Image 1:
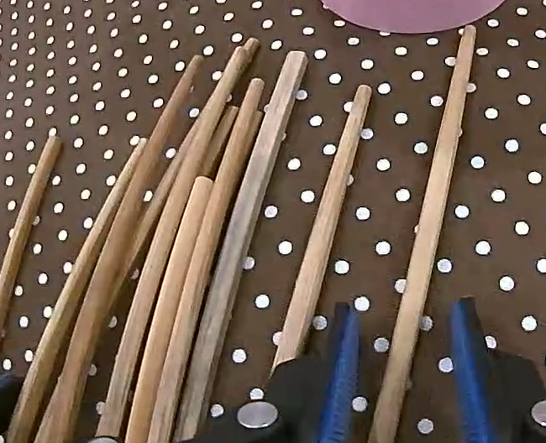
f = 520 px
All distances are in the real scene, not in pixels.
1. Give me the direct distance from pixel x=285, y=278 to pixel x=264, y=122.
about 49 millimetres
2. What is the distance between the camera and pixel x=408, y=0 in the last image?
about 150 millimetres
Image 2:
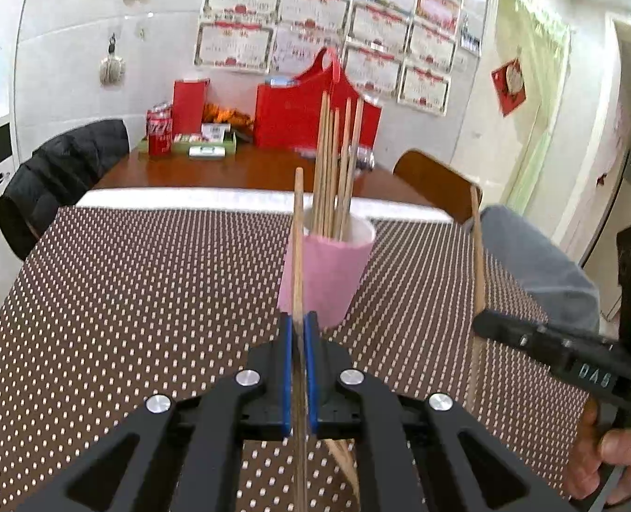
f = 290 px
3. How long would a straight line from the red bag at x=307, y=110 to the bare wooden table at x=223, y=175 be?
about 391 millimetres
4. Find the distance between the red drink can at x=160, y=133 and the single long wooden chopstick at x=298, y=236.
about 653 millimetres
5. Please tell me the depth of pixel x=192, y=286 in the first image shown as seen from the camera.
about 144 millimetres
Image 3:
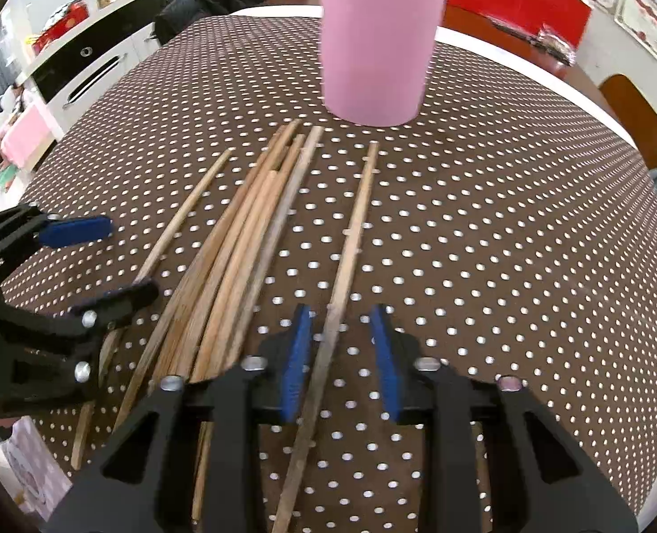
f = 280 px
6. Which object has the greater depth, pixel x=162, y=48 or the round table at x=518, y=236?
pixel x=162, y=48
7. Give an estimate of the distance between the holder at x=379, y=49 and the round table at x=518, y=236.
about 145 millimetres
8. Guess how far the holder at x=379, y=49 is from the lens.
about 125 millimetres
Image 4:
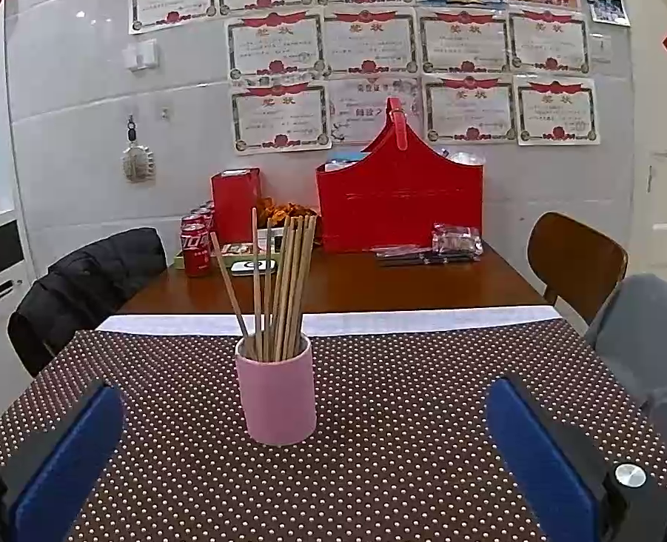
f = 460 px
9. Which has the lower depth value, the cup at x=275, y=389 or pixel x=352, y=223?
the cup at x=275, y=389
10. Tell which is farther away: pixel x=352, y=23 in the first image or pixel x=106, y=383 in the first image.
pixel x=352, y=23 in the first image
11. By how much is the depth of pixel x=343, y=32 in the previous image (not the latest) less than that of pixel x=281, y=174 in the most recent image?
1158 millimetres
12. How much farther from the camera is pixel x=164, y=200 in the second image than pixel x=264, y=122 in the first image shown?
288 millimetres
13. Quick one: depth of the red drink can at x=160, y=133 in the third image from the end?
about 603 millimetres
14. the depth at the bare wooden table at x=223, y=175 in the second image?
about 600 millimetres
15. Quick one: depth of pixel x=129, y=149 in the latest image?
about 1262 millimetres
